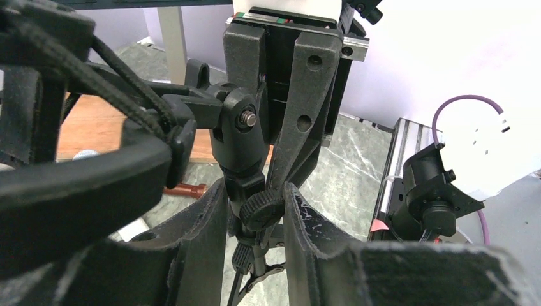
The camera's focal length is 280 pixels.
Query: Judging from the image, how far is the spider mount @ (241, 144) from the spot at pixel (238, 116)?
Result: 1.3 cm.
Query: The spot at pixel (200, 220) closer than the spider mount @ (241, 144)?
Result: Yep.
Query: The spot at pixel (511, 200) or the spot at pixel (238, 116): which one is nearer the camera?
Result: The spot at pixel (238, 116).
Query: So how far away from us is the spot at pixel (328, 204) in this picture?
Result: 44.5 cm.
Query: How do the spot at pixel (384, 212) and the spot at pixel (248, 130) compare, which is closer to the camera?
Result: The spot at pixel (248, 130).
Query: For the log: distance between the spot at pixel (212, 178) and the spot at pixel (384, 212)?
Result: 28.4 cm.
Query: How much distance lies between the spot at pixel (328, 204) and the spot at pixel (200, 220), point to point?
Result: 37.9 cm.
